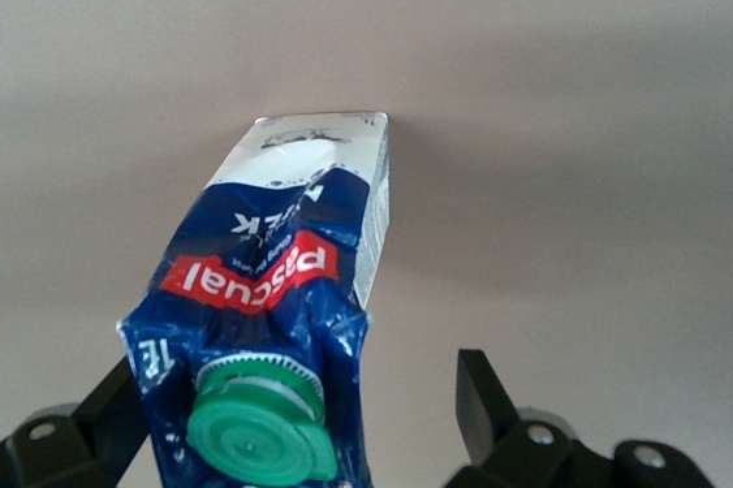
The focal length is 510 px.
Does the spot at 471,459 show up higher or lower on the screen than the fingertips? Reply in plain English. The spot at 471,459 is lower in the frame.
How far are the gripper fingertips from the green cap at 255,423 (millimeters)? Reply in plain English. Measured from the fingertips, the green cap at 255,423 is 56 millimeters away.
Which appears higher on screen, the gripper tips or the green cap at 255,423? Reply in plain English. In the picture, the gripper tips appear higher than the green cap at 255,423.
